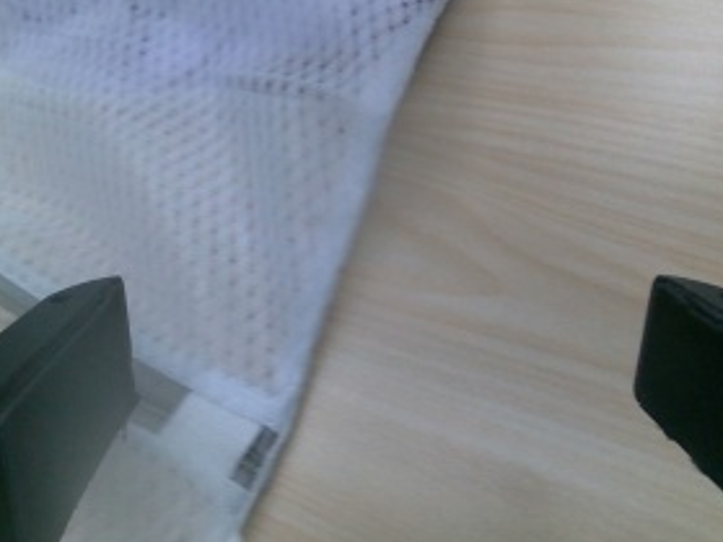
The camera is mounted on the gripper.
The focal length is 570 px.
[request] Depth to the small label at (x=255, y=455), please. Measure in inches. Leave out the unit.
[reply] 6.4
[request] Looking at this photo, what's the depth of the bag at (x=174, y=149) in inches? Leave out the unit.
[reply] 7.8
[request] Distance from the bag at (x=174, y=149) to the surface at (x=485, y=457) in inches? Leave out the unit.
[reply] 5.7
